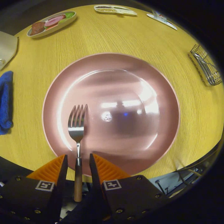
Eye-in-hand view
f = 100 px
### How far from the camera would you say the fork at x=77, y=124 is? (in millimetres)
About 135 mm.

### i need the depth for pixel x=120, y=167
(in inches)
About 5.3 in.

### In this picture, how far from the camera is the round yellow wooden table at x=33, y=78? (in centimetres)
About 16.1 cm.

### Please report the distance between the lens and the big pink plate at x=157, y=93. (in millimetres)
About 141 mm.

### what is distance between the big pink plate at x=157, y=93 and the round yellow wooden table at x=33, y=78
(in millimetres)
About 249 mm.

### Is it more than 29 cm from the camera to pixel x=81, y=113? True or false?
False.

